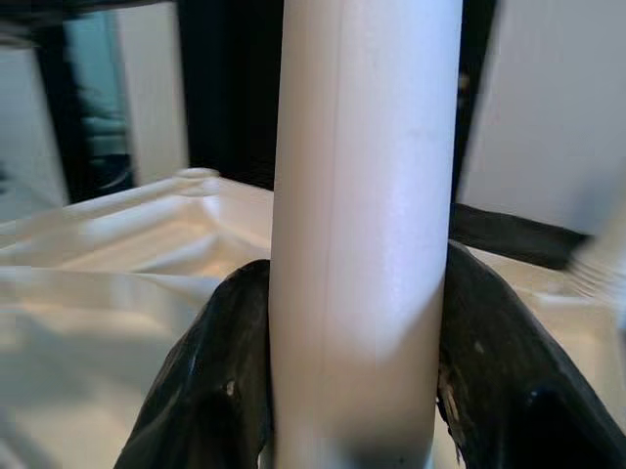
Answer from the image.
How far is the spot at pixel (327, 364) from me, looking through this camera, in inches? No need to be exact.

~3 in

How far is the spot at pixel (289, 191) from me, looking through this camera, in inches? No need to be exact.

~3 in

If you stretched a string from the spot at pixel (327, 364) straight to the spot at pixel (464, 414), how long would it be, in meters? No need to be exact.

~0.02 m

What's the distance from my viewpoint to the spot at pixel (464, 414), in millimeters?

~63 mm

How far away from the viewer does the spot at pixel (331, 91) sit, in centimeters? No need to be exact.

~7 cm

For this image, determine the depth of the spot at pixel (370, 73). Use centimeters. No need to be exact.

~6 cm

